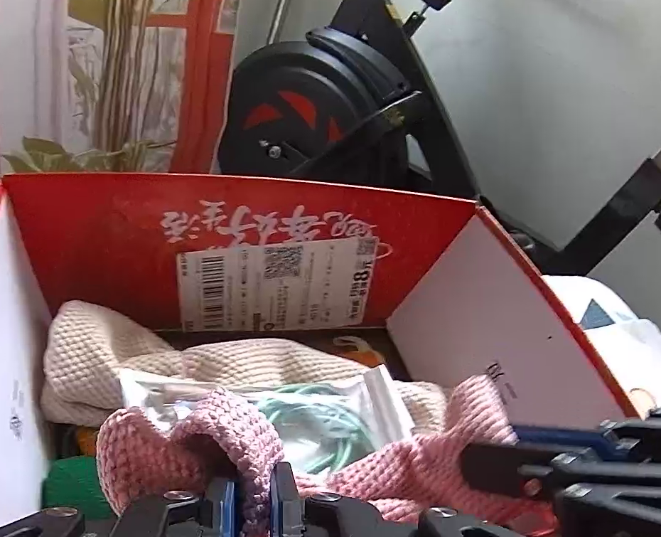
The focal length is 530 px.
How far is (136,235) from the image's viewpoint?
289 millimetres

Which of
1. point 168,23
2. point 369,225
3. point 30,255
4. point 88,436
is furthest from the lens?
point 168,23

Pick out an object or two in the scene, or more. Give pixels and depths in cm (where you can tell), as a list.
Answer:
- pink knitted cloth [407, 463]
- clear packet [330, 407]
- exercise bike [330, 107]: 100.9 cm
- beige knitted cloth [89, 355]: 23.6 cm
- open red cardboard box [188, 235]: 30.2 cm

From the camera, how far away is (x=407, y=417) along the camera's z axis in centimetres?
26.9

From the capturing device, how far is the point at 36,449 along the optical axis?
20.9 centimetres

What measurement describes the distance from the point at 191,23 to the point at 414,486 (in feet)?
2.25

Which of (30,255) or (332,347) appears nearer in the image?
(30,255)

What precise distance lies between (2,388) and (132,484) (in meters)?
0.10

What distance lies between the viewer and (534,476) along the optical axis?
6.14 inches

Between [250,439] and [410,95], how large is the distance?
2.883 ft

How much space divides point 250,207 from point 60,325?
12.6 centimetres

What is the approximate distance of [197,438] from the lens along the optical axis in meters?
0.14

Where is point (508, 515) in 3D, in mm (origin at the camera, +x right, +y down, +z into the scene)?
(69, 87, 174)

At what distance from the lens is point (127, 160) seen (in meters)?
0.73

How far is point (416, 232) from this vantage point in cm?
36.0

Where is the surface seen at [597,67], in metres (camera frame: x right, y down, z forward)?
(0.551, -0.421, 0.932)

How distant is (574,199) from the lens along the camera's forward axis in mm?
1046

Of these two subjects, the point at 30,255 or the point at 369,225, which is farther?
the point at 369,225
